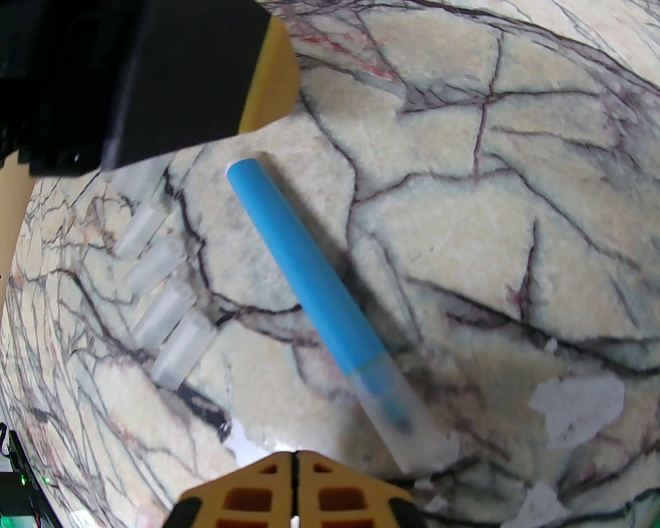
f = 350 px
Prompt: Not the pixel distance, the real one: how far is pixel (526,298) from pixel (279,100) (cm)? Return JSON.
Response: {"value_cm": 9.6}

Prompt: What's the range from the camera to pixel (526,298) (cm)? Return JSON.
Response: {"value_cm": 8.6}

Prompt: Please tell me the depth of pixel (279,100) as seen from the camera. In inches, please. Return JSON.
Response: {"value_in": 3.8}

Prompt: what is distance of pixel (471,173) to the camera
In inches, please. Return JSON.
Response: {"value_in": 4.0}

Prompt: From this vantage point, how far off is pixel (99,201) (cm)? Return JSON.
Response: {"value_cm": 22.9}

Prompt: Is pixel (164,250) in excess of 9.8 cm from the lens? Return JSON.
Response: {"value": true}

